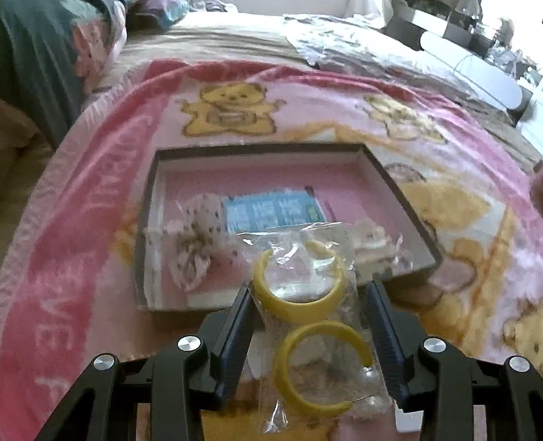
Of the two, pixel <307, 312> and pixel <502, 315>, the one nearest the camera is pixel <307, 312>.
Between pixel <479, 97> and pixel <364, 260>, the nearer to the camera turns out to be pixel <364, 260>.
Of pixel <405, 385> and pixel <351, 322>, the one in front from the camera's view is pixel <405, 385>.
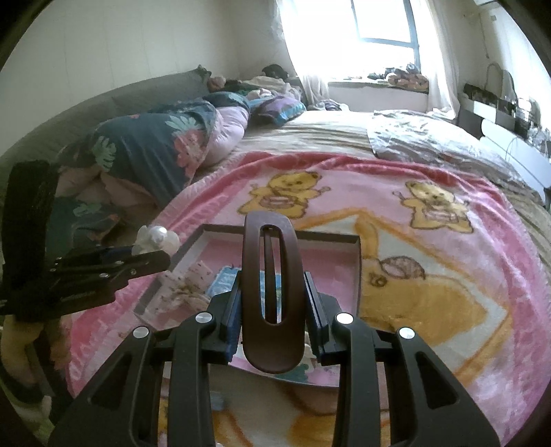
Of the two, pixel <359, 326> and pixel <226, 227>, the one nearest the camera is pixel <359, 326>.
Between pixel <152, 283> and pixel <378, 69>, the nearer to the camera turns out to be pixel <152, 283>.
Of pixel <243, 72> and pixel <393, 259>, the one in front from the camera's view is pixel <393, 259>.
